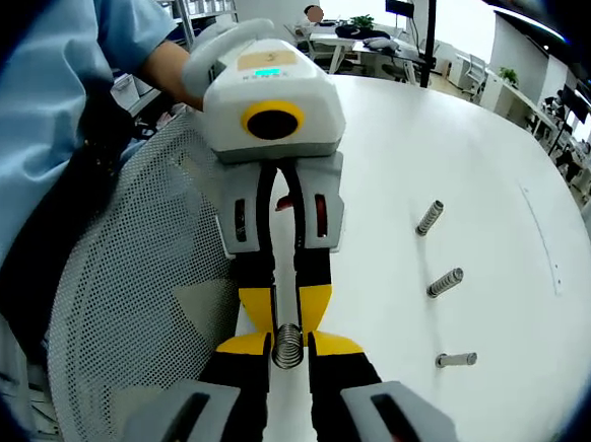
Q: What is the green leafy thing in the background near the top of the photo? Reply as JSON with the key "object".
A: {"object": "plant"}
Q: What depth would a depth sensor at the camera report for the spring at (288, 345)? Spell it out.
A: Twelve centimetres
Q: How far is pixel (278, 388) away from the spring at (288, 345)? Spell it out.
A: Ten centimetres
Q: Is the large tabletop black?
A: No, the tabletop is white.
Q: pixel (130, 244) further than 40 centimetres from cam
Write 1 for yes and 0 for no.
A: 0
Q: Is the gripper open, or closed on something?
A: Closed on something
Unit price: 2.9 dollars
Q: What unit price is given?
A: The unit price given is 2.9 dollars.
